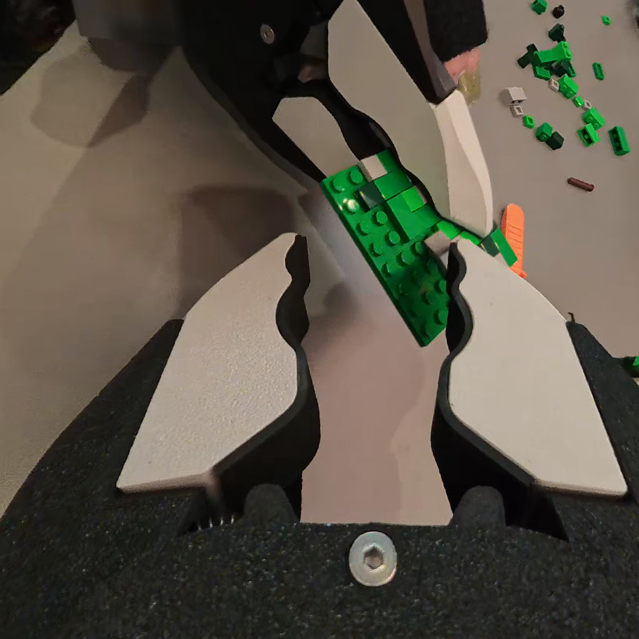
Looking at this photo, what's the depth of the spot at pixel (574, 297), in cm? roughly 26.4 centimeters
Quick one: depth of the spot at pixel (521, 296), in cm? roughly 9.3 centimeters
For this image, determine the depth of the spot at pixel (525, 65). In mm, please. roughly 285 millimeters
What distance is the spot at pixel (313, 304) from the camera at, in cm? roughly 20.0 centimeters
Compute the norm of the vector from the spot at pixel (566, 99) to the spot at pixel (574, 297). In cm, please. roughly 17.4 centimeters
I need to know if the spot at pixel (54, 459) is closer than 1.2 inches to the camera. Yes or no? no
